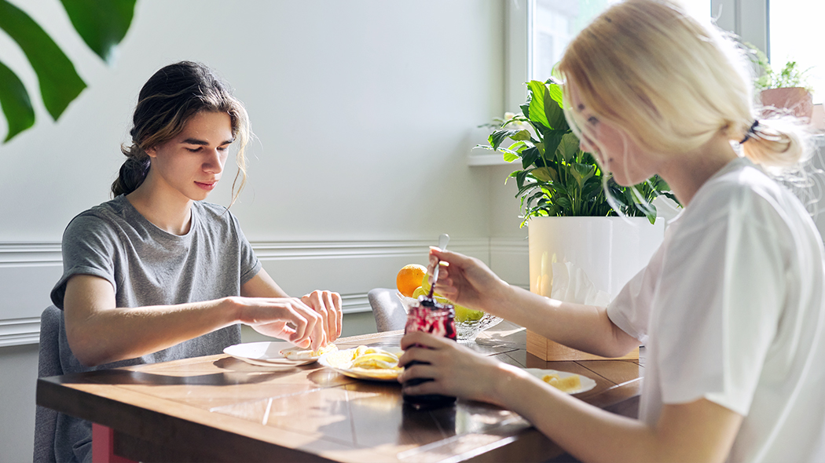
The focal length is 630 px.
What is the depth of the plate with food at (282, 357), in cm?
116.9
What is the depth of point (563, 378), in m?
1.014
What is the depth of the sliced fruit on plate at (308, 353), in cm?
115.4
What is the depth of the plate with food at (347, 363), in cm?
103.8
